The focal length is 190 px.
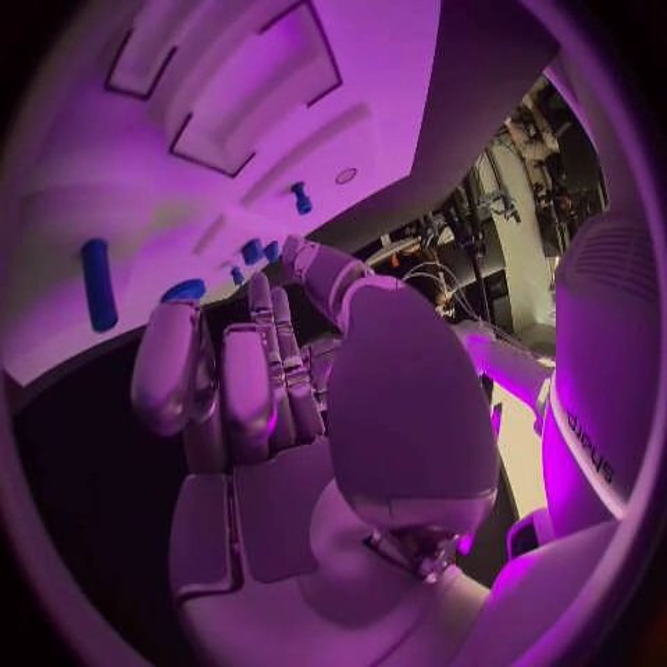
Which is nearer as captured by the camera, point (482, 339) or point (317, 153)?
point (317, 153)

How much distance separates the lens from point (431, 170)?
0.225 meters

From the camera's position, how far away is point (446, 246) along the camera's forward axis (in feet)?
3.931

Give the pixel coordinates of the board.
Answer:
(236, 84)

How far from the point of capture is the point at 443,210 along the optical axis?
0.535 meters

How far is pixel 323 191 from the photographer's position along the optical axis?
0.545ft

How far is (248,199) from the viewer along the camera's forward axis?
0.127 meters

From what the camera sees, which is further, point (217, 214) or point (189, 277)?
point (189, 277)

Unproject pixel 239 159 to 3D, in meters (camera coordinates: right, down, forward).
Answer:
(-0.044, -0.069, 0.071)

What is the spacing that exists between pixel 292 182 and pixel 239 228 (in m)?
0.064

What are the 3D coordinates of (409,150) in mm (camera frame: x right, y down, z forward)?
(89, -161, 156)

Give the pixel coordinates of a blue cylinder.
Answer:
(99, 282)

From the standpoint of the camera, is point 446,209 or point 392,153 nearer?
point 392,153

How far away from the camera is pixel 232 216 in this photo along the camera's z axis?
135 mm

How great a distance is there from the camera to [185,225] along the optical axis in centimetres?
10.8

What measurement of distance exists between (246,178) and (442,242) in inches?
59.76

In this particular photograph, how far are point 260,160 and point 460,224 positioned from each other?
2.112 ft

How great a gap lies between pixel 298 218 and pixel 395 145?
126mm

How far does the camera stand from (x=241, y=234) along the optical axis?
6.53 inches
